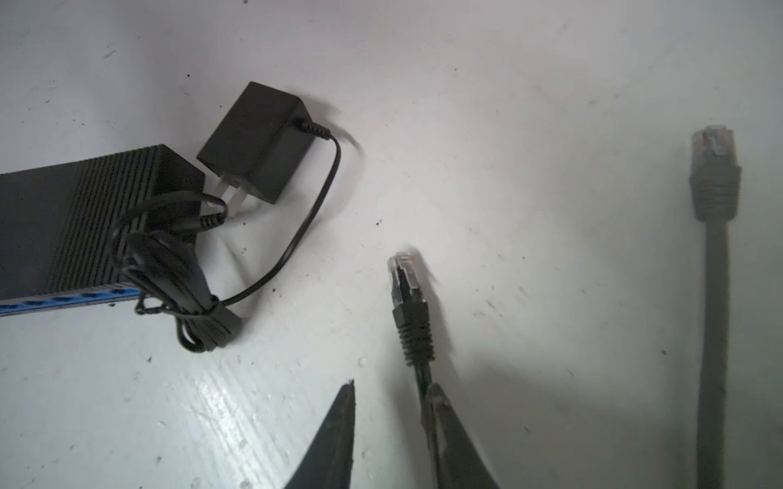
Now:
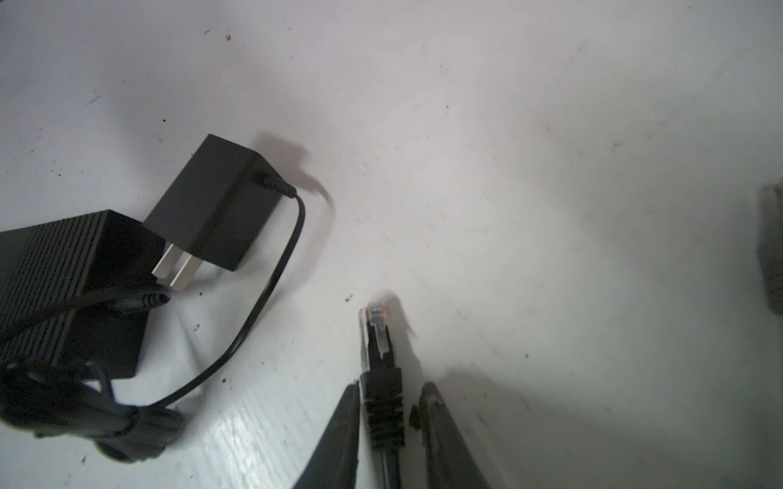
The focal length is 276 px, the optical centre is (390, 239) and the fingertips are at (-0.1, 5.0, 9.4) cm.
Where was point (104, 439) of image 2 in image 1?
[192, 316]
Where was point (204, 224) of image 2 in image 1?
[257, 155]
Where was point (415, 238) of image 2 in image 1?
[432, 176]
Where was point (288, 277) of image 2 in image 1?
[325, 206]
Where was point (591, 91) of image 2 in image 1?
[572, 61]
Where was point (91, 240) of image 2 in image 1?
[150, 168]
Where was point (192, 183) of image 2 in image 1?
[240, 123]
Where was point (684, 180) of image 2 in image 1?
[639, 130]
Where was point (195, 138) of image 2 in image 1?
[231, 89]
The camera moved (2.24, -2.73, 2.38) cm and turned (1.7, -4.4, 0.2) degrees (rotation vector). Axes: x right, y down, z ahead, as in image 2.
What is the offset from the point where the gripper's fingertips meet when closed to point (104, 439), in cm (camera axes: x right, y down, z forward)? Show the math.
In image 1: (192, 316)
Lens distortion: small
Without the rotation = (192, 316) rotated by (-1.7, 4.4, -0.2) degrees = (221, 321)
Disparity in y = 321 - 439 = -118 px
Pixels from centre = 321 - 239 = 82 px
Depth = (focal length * move down - pixels from centre * move ahead) / disparity = (276 * (-2.73) - 82 * 2.38) / (-118) = (-753.48 - 195.16) / (-118) = -948.64 / (-118) = 8.0 cm
Right of the camera: about -8.4 cm
Down from the camera: about 5.5 cm
Offset = (right, down, depth) - fingertips = (-8.4, 5.5, 8.0) - (-0.1, 5.0, 9.4) = (-8.3, 0.5, -1.4) cm
Between the fingers? no
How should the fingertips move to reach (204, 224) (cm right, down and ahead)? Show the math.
In image 1: (257, 155)
Lens distortion: small
Without the rotation = (257, 155) rotated by (-1.7, 4.4, -0.2) degrees = (283, 167)
Disparity in x = 283 - 204 = 79 px
Pixels from centre = 283 - 390 = -107 px
Depth = (focal length * move right - pixels from centre * move ahead) / disparity = (276 * 2.24 - (-107) * 2.38) / 79 = (618.24 - (-254.66)) / 79 = 872.9 / 79 = 11.0 cm
Right of the camera = (x - centre x) * depth / focal length = (204 - 390) * 11.0 / 276 = -7.4 cm
Down from the camera = (y - centre y) * depth / focal length = (224 - 239) * 11.0 / 276 = -0.6 cm
Offset = (right, down, depth) - fingertips = (-7.4, -0.6, 11.0) - (-0.1, 5.0, 9.4) = (-7.3, -5.6, 1.6) cm
Between the fingers? no
